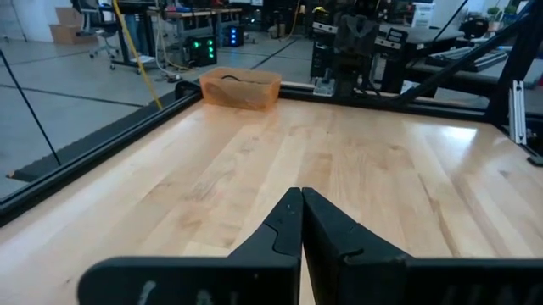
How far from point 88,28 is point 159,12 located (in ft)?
5.792

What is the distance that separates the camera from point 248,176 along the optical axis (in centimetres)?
41.4

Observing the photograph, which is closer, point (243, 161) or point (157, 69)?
point (243, 161)

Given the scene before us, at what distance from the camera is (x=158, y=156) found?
0.449m

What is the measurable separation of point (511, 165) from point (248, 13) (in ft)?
22.855

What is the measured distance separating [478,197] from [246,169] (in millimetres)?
342

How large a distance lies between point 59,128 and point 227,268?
3004mm

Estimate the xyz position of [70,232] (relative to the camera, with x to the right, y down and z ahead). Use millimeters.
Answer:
(-222, 85, 298)

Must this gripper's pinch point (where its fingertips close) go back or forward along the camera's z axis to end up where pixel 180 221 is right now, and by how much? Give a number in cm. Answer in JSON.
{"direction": "forward", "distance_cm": 21.3}

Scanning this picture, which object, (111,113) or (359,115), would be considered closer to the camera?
(359,115)

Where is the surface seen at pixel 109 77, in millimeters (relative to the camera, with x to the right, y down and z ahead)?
(-2271, -1076, 3774)

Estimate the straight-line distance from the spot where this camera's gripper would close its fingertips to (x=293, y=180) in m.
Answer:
0.300

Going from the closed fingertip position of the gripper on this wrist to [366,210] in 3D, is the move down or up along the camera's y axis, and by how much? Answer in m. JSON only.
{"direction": "down", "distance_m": 0.053}

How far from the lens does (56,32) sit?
17.371 ft

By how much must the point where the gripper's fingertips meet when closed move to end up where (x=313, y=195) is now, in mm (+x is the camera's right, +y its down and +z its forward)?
(4, -4, -10)

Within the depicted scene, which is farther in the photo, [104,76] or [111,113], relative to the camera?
[104,76]

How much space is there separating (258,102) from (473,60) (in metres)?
0.498

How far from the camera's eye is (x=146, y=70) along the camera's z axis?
4142 millimetres

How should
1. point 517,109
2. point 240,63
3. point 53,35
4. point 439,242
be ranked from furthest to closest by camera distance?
point 53,35 → point 240,63 → point 517,109 → point 439,242

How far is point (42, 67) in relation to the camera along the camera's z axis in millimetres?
4060

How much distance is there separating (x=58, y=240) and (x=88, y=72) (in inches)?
179.75

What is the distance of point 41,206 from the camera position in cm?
33.1

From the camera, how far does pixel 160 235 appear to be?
0.301 metres

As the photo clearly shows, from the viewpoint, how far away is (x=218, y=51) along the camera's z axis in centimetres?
555.3

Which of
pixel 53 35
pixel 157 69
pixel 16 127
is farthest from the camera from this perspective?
pixel 53 35

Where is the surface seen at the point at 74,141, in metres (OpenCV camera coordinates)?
(-1.607, -0.113, 2.189)

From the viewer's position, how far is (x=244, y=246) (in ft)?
0.207
